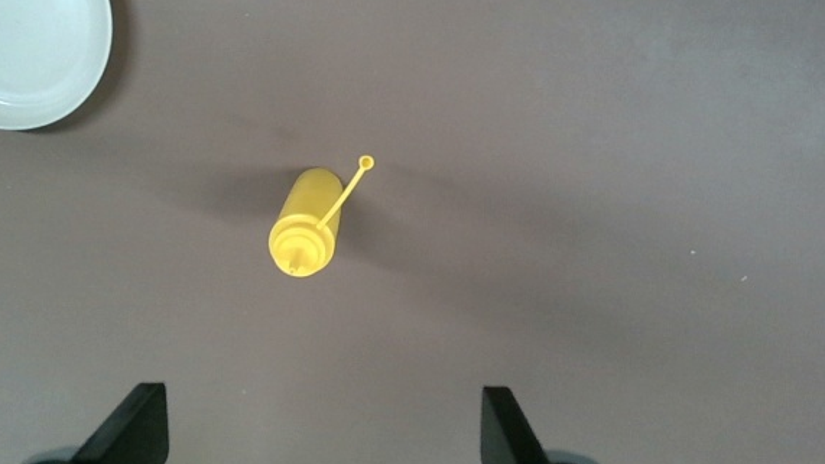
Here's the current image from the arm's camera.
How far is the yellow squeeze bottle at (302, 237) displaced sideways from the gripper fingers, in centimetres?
left by 3.2 cm
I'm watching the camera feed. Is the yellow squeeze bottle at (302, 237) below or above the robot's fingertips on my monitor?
above
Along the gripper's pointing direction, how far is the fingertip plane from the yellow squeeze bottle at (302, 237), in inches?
~9.0 in
